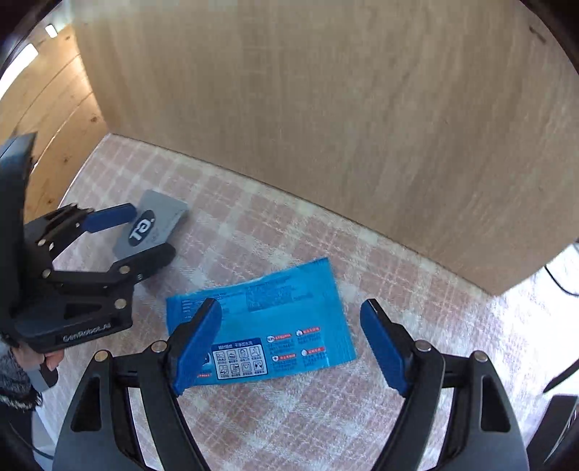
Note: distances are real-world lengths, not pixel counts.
How far is the point at (352, 168) located from the point at (232, 252)? No need to be exact. Tell me briefly.
The distance is about 10 centimetres.

Which is closest to the camera between the point at (232, 252) and the point at (359, 90)? Tell me briefly.
the point at (359, 90)

Estimate the distance between the camera and the point at (436, 169). No need to be exact. Tell me briefly.
It's about 9 centimetres away.

